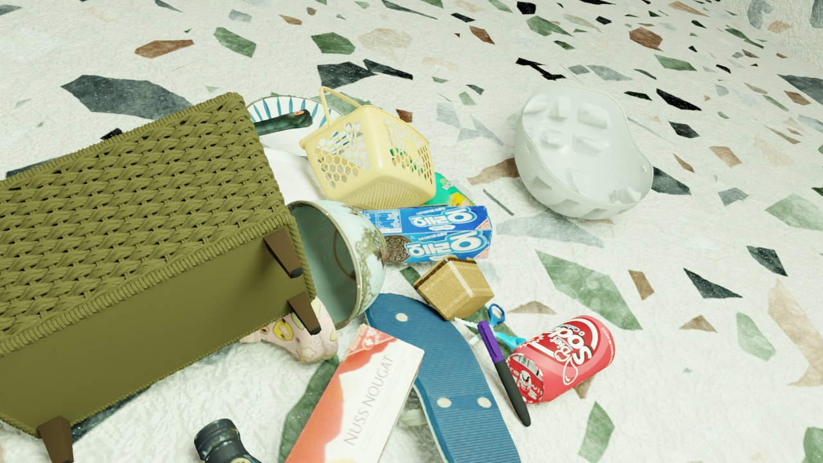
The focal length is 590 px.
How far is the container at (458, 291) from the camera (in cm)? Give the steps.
Endpoints: (429, 304), (476, 263)
Physical size ≈ 8.2 cm
Size in pixels = √((476 - 429)² + (304 - 263)²) = 62 px
Depth = focal length × physical size / size in pixels = 590 × 8.2 / 62 = 78.0 cm
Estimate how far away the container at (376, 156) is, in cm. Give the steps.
Endpoints: (300, 147), (429, 147)
Physical size ≈ 18.8 cm
Size in pixels = 429 - 300 = 129 px
Depth = focal length × physical size / size in pixels = 590 × 18.8 / 129 = 86.0 cm
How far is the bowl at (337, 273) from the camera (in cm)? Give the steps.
Endpoints: (296, 200), (339, 329)
Physical size ≈ 16.6 cm
Size in pixels = √((339 - 296)² + (329 - 200)²) = 136 px
Depth = focal length × physical size / size in pixels = 590 × 16.6 / 136 = 72.0 cm
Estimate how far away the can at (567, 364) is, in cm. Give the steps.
Endpoints: (515, 382), (611, 334)
Physical size ≈ 13.5 cm
Size in pixels = √((611 - 515)² + (382 - 334)²) = 107 px
Depth = focal length × physical size / size in pixels = 590 × 13.5 / 107 = 74.4 cm
